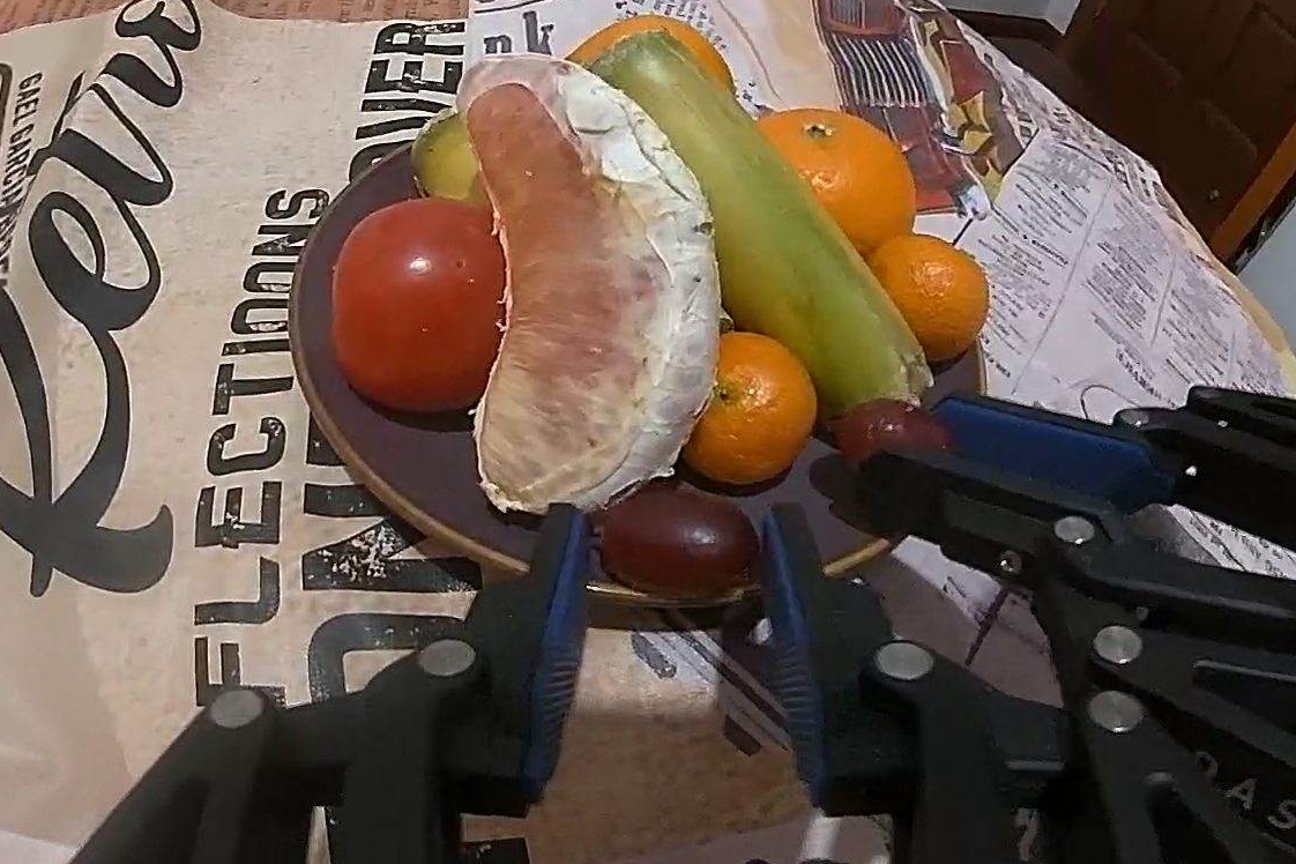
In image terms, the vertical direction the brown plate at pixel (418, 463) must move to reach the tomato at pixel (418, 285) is up.
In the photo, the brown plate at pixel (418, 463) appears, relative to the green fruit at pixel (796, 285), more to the left.
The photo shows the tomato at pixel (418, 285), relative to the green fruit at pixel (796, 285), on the left.
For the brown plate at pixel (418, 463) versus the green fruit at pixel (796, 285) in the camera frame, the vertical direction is down.
